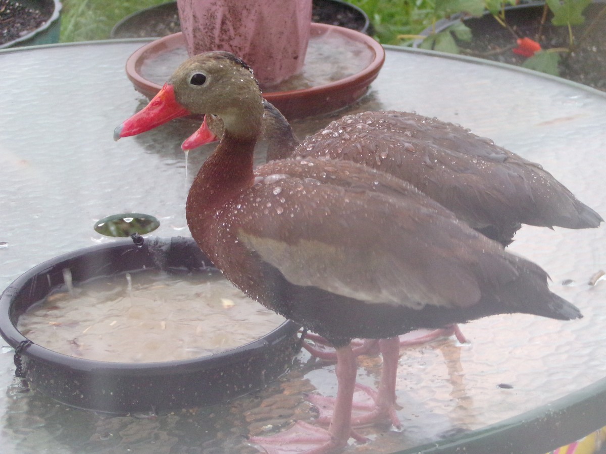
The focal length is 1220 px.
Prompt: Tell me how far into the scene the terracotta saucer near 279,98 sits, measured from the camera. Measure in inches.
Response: 46.8 in

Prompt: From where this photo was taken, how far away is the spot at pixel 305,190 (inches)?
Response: 32.5 in

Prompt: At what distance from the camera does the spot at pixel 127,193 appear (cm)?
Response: 112.4 cm

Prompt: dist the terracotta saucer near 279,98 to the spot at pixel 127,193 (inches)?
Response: 7.1 in

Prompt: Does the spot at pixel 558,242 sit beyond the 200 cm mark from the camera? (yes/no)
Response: No

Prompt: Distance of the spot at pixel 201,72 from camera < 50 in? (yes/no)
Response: Yes

